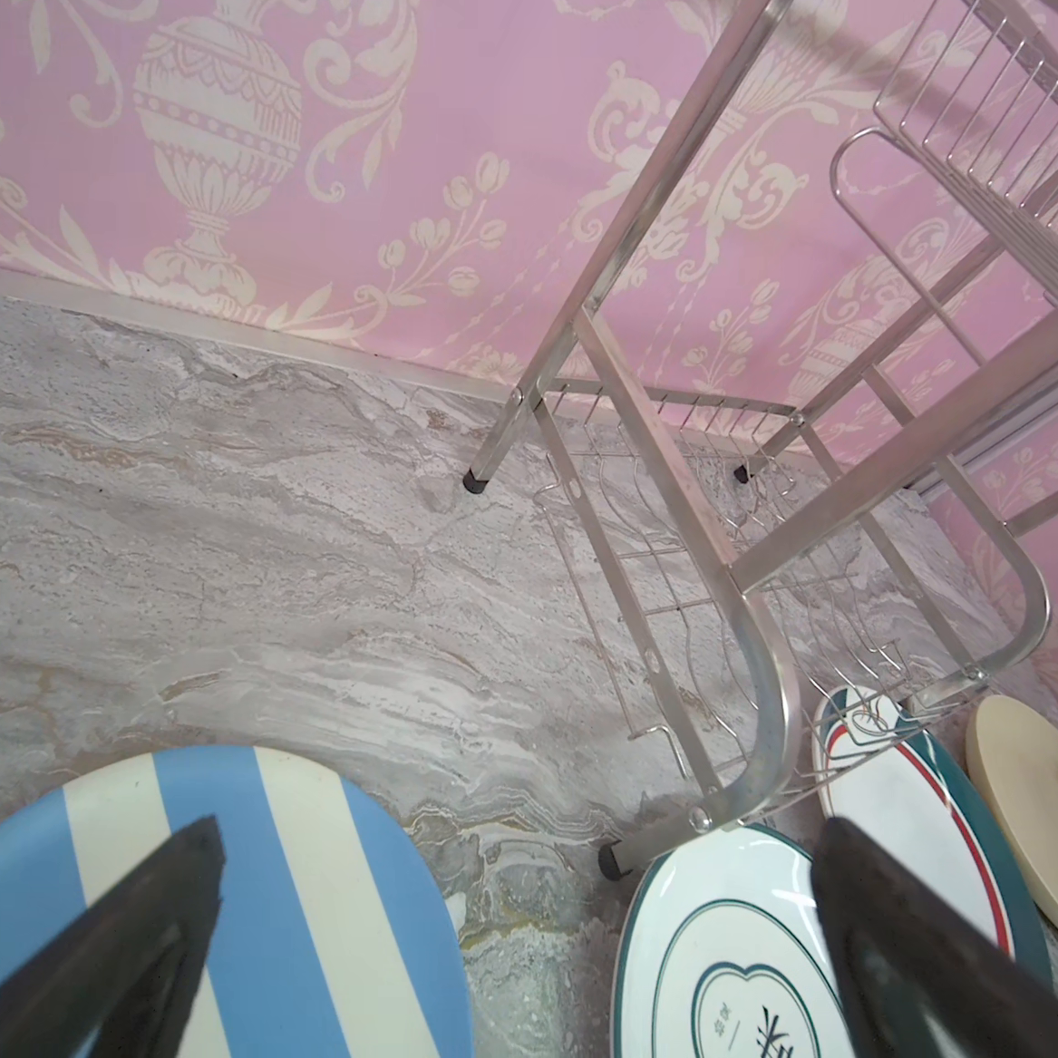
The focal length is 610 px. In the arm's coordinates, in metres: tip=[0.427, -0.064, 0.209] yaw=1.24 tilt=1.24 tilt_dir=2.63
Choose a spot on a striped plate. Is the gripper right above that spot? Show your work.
Striped plate: pixel (333, 973)
Where the gripper would land: (262, 993)
Gap right in the picture ~ 0.025 m
Gap up in the picture ~ 0.007 m
Picture right, in the arm's axes = (cos(yaw), sin(yaw)) = (cos(1.24), sin(1.24)) = (0.325, 0.946)
Picture up, in the arm's axes = (-sin(yaw), cos(yaw)) = (-0.946, 0.325)
Move = gap right * picture right + gap up * picture up = 0.025 * (0.325, 0.946) + 0.007 * (-0.946, 0.325) = (0.002, 0.026) m
New position = tip + move = (0.427, -0.064) + (0.002, 0.026) = (0.429, -0.038) m
Distance to move = sqrt(0.002**2 + 0.026**2) = 0.026 m
Lined up (within 0.02 m)? 0.026 >= 0.02, so no
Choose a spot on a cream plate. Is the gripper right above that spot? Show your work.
Cream plate: pixel (725, 984)
Where the gripper would land: (262, 993)
Gap right in the picture ~ 0.225 m
Gap up in the picture ~ 0.010 m
Picture right, in the arm's axes = (cos(yaw), sin(yaw)) = (cos(1.24), sin(1.24)) = (0.325, 0.946)
Picture up, in the arm's axes = (-sin(yaw), cos(yaw)) = (-0.946, 0.325)
Move = gap right * picture right + gap up * picture up = 0.225 * (0.325, 0.946) + 0.010 * (-0.946, 0.325) = (0.064, 0.216) m
New position = tip + move = (0.427, -0.064) + (0.064, 0.216) = (0.491, 0.152) m
Distance to move = sqrt(0.064**2 + 0.216**2) = 0.225 m
Lined up (within 0.02 m)? 0.225 >= 0.02, so no
